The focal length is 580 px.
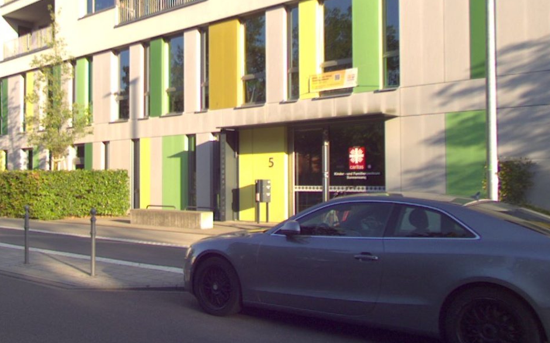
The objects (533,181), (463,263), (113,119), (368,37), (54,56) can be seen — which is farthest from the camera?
(113,119)

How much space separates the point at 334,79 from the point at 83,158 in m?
12.1

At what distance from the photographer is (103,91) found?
23496mm

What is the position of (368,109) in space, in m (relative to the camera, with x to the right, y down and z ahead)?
(2.49, -1.66, 16.88)

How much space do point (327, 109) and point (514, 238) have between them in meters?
12.8

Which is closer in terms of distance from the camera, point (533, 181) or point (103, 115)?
point (533, 181)

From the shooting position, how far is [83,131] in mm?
21453

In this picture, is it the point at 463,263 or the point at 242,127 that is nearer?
the point at 463,263

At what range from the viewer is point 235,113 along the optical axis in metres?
19.5

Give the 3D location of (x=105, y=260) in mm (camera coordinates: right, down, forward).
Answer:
(-3290, 1696, 10992)

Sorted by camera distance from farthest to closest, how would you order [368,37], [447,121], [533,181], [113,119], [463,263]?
1. [113,119]
2. [368,37]
3. [447,121]
4. [533,181]
5. [463,263]

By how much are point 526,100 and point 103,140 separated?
15396 millimetres

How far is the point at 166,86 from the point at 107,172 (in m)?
4.82

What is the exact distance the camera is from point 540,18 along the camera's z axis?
14.6 m

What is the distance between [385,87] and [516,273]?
494 inches

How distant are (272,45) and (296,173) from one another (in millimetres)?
4008

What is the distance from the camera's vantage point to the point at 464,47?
50.9 ft

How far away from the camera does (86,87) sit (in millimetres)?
24440

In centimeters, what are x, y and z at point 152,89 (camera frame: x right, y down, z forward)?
(-464, -307, 2180)

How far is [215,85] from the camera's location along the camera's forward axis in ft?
65.8

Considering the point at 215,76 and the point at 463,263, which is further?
the point at 215,76

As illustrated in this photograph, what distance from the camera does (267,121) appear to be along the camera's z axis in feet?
61.7

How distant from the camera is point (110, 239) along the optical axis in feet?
48.3
